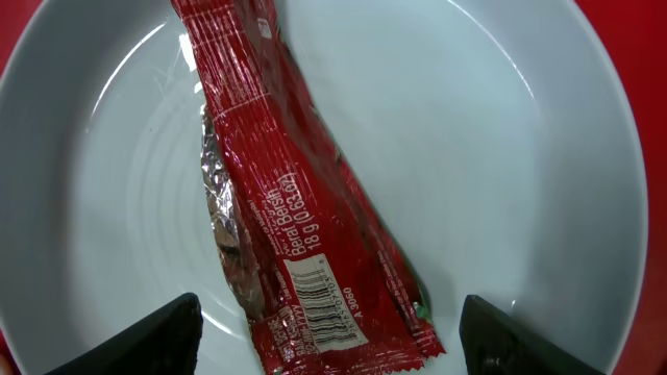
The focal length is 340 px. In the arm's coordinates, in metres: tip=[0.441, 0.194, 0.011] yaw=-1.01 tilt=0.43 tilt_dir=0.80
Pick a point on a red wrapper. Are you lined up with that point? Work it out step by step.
Red wrapper: at (339, 323)
Where the gripper would land: (329, 309)
Gap right in the image ≈ 0.002 m
Gap up in the image ≈ -0.005 m
Image right, in the arm's axes = (cos(yaw), sin(yaw)) = (cos(-1.01), sin(-1.01)) = (0.532, -0.847)
Image up, in the arm's axes = (-sin(yaw), cos(yaw)) = (0.847, 0.532)
Move = gap right × image right + gap up × image up = 0.002 × (0.532, -0.847) + (-0.005) × (0.847, 0.532) = (-0.003, -0.004) m
Target = tip + move = (0.441, 0.194) + (-0.003, -0.004) = (0.438, 0.190) m
Distance to move = √((-0.003)² + (-0.004)²) = 0.005 m
Lined up (within 0.02 m)? 0.005 < 0.02, so yes
